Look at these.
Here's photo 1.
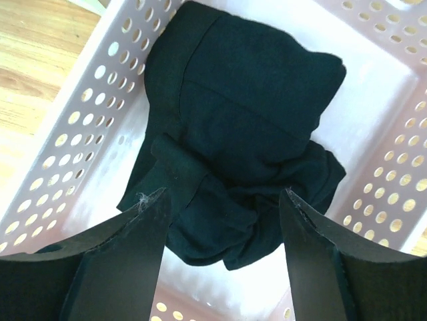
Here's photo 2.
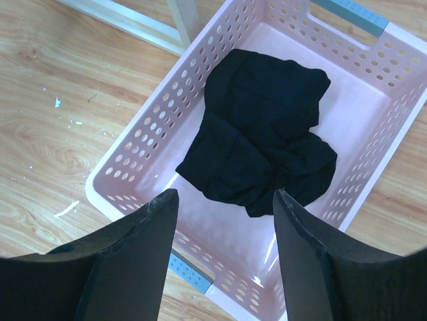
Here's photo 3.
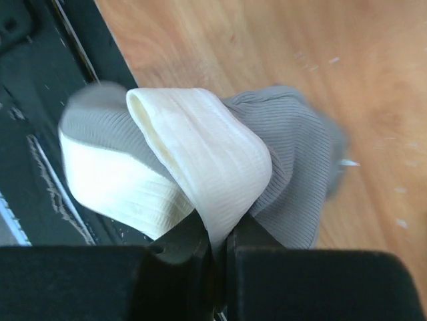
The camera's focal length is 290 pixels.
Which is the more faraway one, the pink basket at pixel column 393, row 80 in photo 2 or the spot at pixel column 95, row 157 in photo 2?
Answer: the spot at pixel column 95, row 157 in photo 2
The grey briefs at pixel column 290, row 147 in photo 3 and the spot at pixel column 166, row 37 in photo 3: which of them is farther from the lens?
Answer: the spot at pixel column 166, row 37 in photo 3
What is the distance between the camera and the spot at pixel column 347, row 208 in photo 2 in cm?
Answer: roughly 23.9 cm
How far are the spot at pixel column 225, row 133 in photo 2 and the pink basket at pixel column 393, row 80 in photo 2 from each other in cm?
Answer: roughly 19.6 cm
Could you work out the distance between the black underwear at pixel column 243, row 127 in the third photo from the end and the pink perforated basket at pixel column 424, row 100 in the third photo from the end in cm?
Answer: roughly 14.9 cm
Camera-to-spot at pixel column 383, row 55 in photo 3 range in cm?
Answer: roughly 18.8 cm
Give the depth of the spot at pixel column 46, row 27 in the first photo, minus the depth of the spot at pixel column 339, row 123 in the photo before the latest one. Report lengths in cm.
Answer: -9.3 cm
